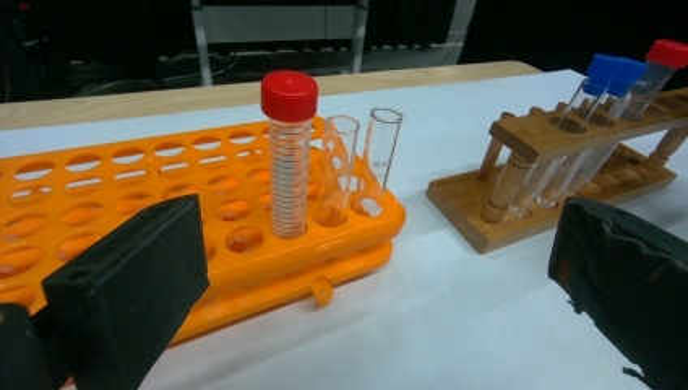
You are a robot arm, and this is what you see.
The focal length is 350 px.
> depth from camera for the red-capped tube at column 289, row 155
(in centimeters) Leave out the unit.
14.0
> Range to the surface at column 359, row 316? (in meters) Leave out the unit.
0.197
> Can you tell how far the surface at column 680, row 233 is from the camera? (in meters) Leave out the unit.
0.284
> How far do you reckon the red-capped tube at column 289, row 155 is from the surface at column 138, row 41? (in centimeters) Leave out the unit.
159.4
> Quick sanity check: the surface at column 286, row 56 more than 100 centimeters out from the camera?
Yes.
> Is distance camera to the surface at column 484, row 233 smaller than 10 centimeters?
No.
